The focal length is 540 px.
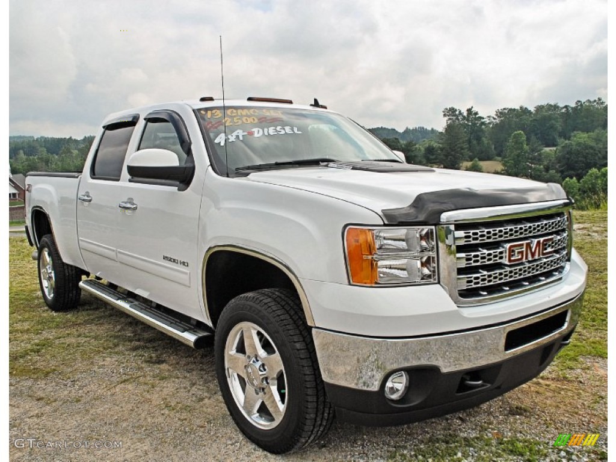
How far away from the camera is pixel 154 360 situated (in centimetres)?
411

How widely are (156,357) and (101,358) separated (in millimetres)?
440

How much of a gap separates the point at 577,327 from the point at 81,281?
4.50 metres

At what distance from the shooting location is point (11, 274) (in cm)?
798

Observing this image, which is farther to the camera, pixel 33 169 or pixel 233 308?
pixel 33 169

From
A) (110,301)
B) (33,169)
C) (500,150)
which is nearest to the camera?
(110,301)

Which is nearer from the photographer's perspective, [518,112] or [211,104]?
[211,104]

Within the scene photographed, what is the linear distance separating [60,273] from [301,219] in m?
3.88

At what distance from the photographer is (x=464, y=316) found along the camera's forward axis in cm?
225

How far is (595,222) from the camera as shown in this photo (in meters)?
9.28

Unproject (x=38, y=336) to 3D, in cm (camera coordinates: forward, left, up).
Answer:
(484, 243, -95)

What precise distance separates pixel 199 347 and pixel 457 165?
2701mm

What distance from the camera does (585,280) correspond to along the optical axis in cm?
297

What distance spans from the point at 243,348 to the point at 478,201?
56.0 inches

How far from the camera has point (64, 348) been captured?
4.48m

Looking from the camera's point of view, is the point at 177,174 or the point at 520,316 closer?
the point at 520,316

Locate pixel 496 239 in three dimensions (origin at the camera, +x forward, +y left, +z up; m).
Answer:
(2.40, -0.85, -0.04)

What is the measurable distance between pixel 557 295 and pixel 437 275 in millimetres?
806

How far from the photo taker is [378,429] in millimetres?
2926

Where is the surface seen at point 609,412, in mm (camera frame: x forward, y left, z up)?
(3061, -1725, -1037)

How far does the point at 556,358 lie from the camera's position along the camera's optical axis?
3.85 m

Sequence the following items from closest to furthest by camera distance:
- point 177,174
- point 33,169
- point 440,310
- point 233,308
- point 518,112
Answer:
1. point 440,310
2. point 233,308
3. point 177,174
4. point 33,169
5. point 518,112

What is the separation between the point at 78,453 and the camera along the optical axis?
111 inches
